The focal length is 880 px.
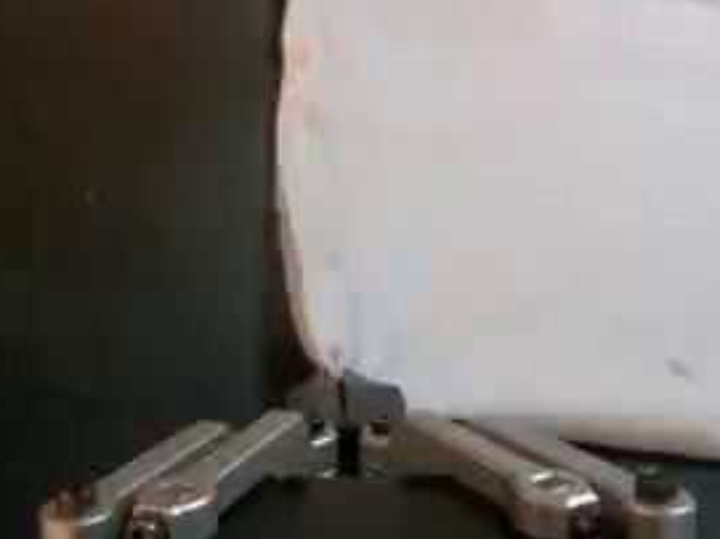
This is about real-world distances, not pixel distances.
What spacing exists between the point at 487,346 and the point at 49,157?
0.16m

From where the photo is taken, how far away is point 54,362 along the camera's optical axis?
0.744 feet

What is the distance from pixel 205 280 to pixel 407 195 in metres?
0.09

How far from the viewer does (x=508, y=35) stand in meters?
0.46

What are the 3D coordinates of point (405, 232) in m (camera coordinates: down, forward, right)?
(-0.013, 0.296, 0.015)

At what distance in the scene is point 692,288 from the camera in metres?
0.30

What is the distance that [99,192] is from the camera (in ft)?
0.95

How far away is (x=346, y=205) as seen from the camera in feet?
1.00

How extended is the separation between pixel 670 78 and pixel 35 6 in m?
0.32

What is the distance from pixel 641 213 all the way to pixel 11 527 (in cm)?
24.7

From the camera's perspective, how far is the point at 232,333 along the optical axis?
0.25 meters

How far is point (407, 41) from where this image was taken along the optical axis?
43.0cm

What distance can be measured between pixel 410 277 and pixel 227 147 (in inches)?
3.86

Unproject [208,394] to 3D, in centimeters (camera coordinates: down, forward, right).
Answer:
(3.2, 23.2, -4.0)

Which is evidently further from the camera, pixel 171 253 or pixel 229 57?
pixel 229 57

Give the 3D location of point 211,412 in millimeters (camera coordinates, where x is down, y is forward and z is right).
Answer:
(37, 228, -39)

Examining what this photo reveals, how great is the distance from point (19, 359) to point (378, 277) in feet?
0.35

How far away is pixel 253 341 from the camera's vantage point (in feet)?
0.82

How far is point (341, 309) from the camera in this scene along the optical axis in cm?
25.8

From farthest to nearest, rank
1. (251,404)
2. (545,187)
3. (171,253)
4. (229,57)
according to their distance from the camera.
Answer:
(229,57) → (545,187) → (171,253) → (251,404)

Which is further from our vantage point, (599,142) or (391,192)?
(599,142)

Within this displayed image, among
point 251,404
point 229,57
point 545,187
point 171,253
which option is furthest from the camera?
point 229,57

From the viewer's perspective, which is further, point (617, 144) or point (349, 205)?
point (617, 144)
